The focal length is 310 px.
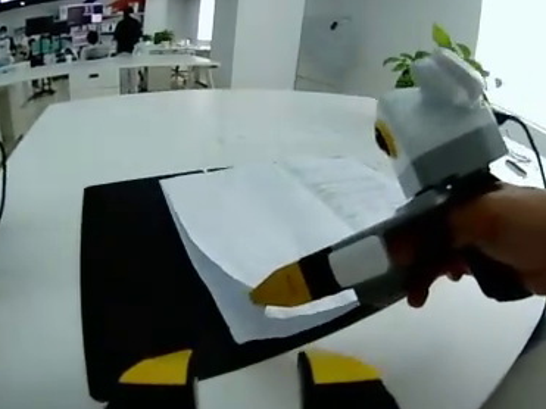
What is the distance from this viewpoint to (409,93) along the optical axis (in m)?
0.157

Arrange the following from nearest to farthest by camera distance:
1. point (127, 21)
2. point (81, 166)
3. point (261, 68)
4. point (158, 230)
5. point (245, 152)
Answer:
point (158, 230) → point (81, 166) → point (245, 152) → point (261, 68) → point (127, 21)

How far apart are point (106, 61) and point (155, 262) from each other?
9.026 ft

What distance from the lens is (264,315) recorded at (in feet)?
0.800

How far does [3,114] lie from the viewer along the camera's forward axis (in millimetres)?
2034

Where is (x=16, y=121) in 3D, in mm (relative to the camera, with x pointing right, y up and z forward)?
(-2637, 898, 2318)

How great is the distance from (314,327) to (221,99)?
34.36 inches

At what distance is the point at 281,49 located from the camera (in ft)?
9.487

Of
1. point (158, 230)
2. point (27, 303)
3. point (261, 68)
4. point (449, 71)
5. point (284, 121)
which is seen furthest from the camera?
point (261, 68)

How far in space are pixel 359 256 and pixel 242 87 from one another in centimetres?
299.2

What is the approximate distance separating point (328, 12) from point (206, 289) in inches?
152.02

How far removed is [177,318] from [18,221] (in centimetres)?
26.6

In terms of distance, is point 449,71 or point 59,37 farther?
point 59,37

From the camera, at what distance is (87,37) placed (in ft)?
10.804

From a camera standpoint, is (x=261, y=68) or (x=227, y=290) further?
(x=261, y=68)

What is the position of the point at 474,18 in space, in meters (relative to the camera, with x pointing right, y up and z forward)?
(1.753, 1.579, 1.861)

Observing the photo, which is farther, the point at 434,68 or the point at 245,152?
the point at 245,152

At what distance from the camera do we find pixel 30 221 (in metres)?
0.301

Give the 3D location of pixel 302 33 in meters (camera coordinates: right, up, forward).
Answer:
(0.419, 2.239, 3.604)

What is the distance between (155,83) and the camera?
4418 mm

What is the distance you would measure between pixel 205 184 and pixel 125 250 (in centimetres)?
16.6

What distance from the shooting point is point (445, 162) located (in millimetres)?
141

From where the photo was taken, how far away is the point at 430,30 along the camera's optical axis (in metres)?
2.261
